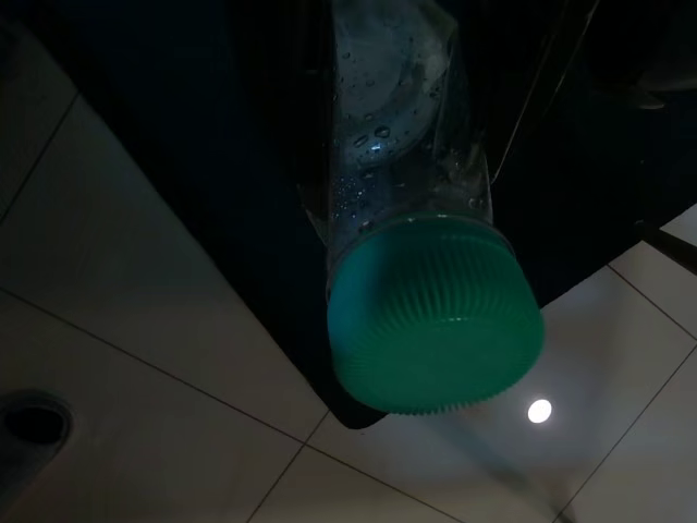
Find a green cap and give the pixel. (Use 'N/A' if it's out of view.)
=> (435, 328)
